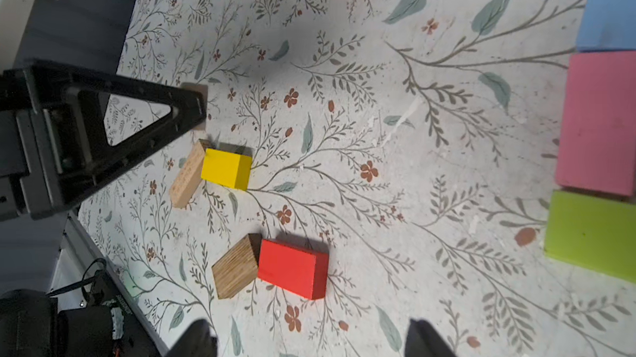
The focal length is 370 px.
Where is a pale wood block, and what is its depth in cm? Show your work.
Location: (187, 176)
Edge pixels: (174, 207), (204, 149)
Size in the image = √((204 - 174)² + (207 - 149)²) = 65 px
True size ≈ 7.4 cm
Distance = focal length × true size / size in the image = 370 × 7.4 / 65 = 42.1 cm
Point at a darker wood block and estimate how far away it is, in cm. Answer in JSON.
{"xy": [234, 266], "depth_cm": 31.5}
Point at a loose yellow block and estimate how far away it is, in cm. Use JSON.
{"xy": [226, 168], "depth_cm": 34.9}
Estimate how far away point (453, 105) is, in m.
0.229
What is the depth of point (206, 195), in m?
0.389
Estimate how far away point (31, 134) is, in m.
0.155
